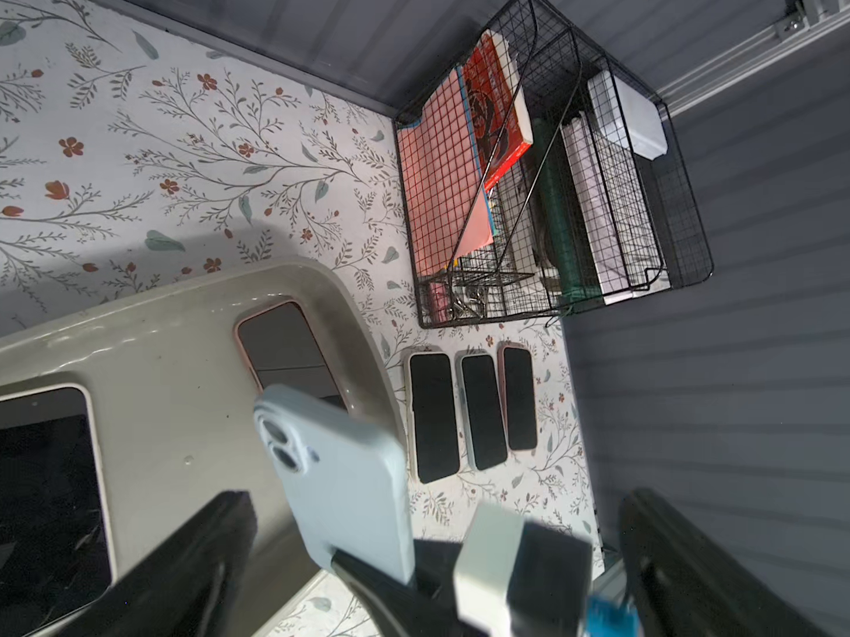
- Moving forward 0.071 meters along where it's aimed, does the hand stay short of the phone at pixel <335, 456>? Yes or no?
- No.
- Need to know: does aligning with the phone at pixel <335, 456> require a leftward move of the jaws? Yes or no?
- Yes.
